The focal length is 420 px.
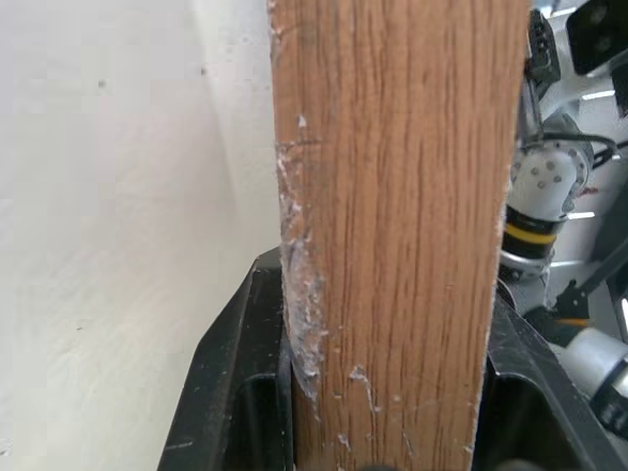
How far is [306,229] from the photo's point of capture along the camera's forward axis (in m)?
0.054

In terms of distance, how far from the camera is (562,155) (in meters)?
0.286

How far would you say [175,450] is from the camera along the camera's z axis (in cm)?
5.3

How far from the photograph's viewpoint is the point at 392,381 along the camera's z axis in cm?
5.7

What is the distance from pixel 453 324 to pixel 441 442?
0.72 inches

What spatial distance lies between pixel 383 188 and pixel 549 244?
0.334 m

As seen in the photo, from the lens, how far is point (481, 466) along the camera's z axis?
6.4 centimetres

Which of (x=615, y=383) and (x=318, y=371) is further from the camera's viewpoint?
(x=615, y=383)

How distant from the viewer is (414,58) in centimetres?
5.1

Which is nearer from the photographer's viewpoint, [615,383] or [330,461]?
[330,461]

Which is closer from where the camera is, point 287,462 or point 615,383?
point 287,462

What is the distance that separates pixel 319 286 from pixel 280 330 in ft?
0.046

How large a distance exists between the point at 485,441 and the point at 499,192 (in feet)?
0.125

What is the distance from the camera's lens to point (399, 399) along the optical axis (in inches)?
2.26

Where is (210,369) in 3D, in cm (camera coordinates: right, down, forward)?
(-1.5, 1.9, 6.0)

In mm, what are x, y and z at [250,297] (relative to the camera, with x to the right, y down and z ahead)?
(-11, 10, 71)

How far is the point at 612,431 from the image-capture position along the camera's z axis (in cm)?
29.4

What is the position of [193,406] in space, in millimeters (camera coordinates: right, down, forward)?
(-16, 23, 56)

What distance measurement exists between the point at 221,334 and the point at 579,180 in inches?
12.18

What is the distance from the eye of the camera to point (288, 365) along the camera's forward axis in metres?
0.060

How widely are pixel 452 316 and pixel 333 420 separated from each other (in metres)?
0.022
